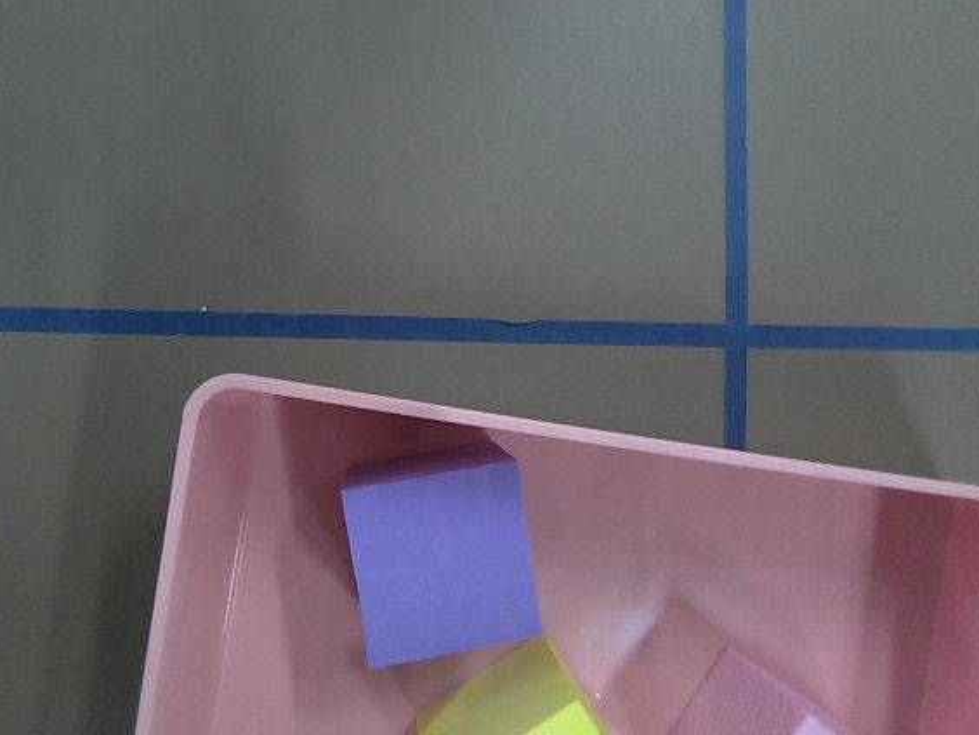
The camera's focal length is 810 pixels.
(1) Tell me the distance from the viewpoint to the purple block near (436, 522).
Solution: About 278 millimeters
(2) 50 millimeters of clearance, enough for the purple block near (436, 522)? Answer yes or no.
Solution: No
